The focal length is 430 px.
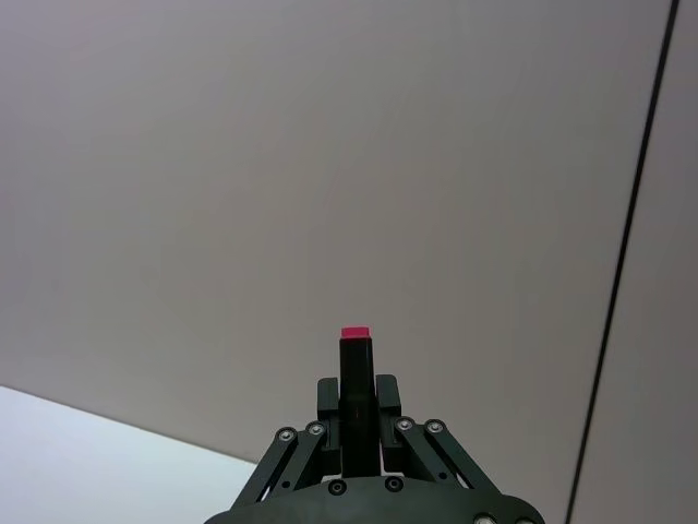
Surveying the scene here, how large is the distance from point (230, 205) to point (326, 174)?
0.10 m

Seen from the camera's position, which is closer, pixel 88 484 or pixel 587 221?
pixel 587 221

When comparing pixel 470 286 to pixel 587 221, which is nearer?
pixel 587 221

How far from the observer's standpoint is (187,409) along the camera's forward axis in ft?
1.65

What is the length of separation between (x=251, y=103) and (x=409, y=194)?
156mm

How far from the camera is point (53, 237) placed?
0.48 meters

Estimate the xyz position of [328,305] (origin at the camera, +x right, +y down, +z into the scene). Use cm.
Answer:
(-1.6, 3.9, 39.7)

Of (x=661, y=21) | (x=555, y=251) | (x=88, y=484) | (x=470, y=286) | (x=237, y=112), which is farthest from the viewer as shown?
(x=88, y=484)

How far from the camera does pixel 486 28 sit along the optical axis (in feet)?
0.95

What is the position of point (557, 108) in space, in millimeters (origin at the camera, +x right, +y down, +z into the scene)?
(143, -104, 288)

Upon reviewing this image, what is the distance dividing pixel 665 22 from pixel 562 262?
15.9 cm

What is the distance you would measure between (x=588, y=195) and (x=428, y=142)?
0.12m

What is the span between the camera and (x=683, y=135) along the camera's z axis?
0.27m

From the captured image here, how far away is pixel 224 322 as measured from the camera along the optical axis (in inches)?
17.55

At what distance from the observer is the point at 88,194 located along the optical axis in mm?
451

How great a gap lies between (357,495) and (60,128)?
0.48 m

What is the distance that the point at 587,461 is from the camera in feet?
1.16

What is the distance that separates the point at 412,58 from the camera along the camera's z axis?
0.31 meters

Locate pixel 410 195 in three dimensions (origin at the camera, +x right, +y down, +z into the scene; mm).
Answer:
(51, -53, 341)

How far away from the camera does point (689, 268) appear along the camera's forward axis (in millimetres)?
284

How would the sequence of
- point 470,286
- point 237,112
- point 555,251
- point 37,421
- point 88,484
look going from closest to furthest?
point 555,251, point 470,286, point 237,112, point 88,484, point 37,421

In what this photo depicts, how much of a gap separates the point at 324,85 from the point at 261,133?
0.230ft

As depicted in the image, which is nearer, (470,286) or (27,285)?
(470,286)
